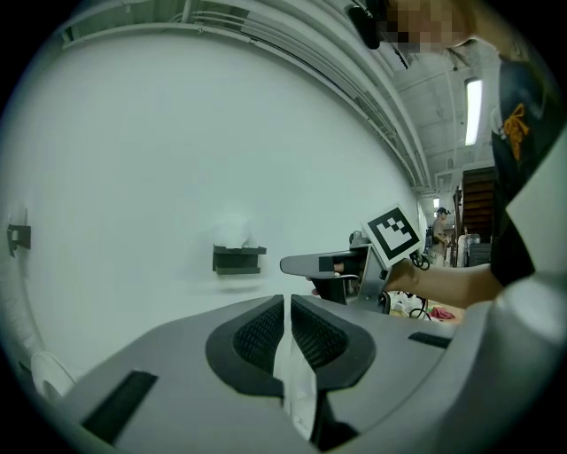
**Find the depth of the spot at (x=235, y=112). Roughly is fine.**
19in

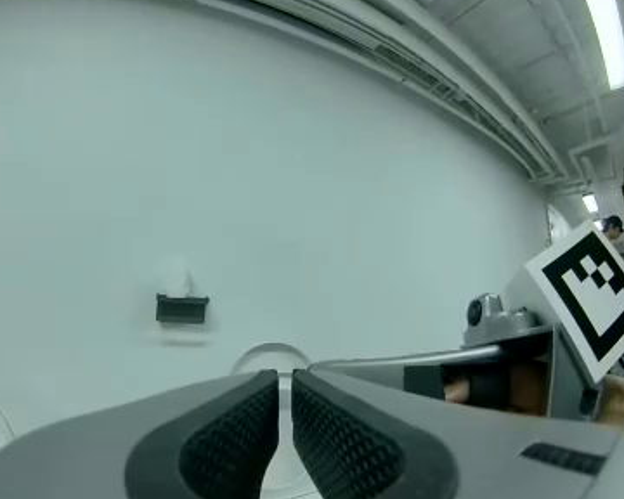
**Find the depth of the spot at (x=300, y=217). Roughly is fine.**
45in

